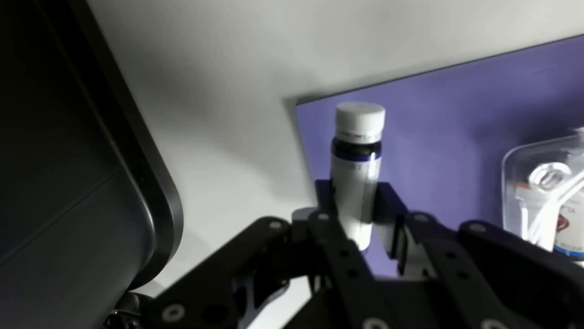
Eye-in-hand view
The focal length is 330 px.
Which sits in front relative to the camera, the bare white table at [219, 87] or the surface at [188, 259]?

The bare white table at [219, 87], it seems.

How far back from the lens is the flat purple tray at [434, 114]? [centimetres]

I'd estimate 18.7cm.

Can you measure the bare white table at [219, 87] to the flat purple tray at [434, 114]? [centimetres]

Close to 12.2cm.

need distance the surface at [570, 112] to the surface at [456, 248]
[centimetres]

Approximately 13.8cm.

